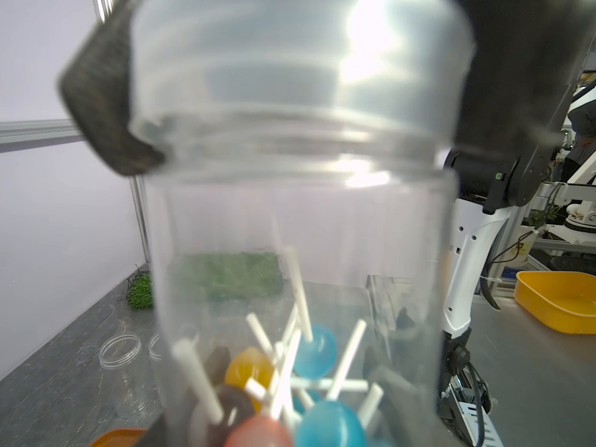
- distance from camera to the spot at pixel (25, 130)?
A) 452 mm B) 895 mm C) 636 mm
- A
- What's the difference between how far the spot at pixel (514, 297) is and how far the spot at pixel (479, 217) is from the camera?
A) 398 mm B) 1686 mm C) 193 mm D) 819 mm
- A
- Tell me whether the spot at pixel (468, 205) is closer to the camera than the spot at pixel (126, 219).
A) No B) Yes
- B
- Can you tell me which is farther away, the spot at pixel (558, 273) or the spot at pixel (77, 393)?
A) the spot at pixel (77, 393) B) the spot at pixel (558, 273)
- B
